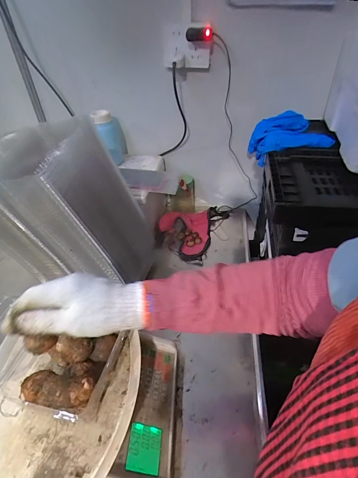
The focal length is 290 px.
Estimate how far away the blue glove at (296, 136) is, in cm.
69.1
